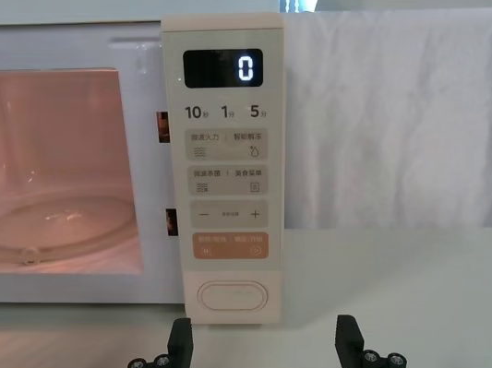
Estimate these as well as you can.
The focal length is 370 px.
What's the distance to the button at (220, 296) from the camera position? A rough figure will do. 30 centimetres
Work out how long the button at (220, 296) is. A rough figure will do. 6 centimetres
